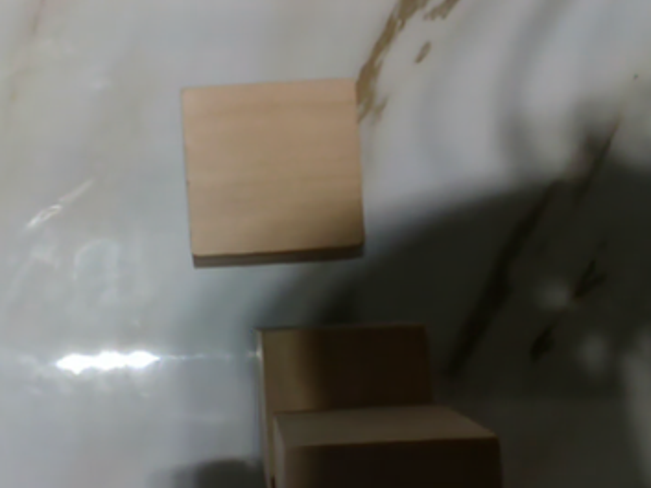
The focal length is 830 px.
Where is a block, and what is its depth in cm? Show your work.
Location: (273, 146)
Endpoints: (186, 177), (359, 166)
Apparent size = √((359 − 186)² + (177 − 166)²) = 173 px
Actual size ≈ 4.9 cm
Distance = focal length × actual size ÷ apparent size = 830 × 4.9 ÷ 173 = 23.5 cm
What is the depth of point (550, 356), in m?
0.289
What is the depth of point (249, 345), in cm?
28.4
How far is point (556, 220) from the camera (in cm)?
29.0
